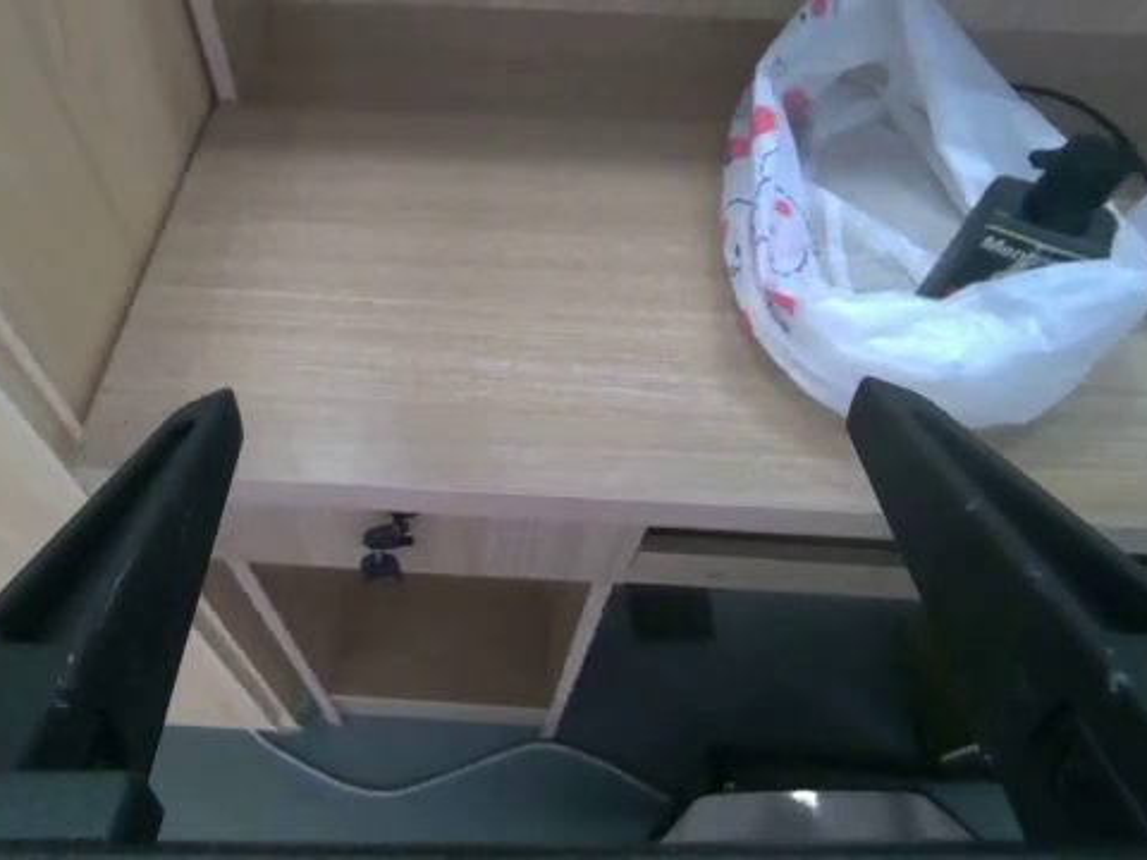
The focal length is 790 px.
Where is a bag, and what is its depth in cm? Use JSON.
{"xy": [885, 123], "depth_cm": 56.6}
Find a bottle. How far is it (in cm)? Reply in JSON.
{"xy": [1038, 223], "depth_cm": 38.3}
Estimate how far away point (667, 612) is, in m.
1.096
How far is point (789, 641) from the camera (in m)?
1.078
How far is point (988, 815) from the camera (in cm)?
100.6
